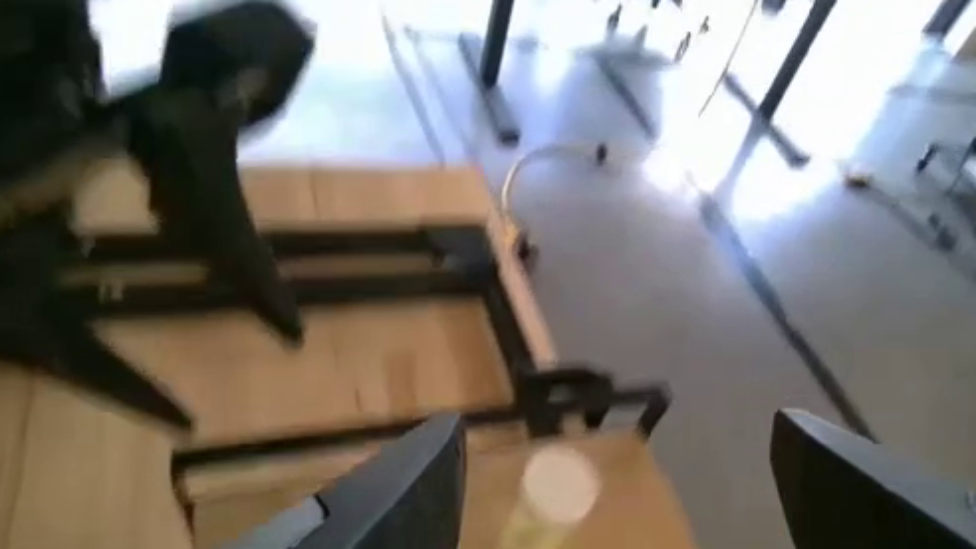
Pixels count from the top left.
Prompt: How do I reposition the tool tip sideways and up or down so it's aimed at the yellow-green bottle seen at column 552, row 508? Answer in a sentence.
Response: The planar move that aligns the end effector with the yellow-green bottle seen at column 552, row 508 is 1.6 cm to the left and 7.7 cm down.

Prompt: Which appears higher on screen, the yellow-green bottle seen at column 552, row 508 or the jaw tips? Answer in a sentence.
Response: In the 2D image, the jaw tips appear higher than the yellow-green bottle seen at column 552, row 508.

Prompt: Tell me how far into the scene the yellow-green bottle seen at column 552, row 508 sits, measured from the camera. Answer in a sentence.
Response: Relative to the camera, the yellow-green bottle seen at column 552, row 508 sits at a depth of 21.4 cm.

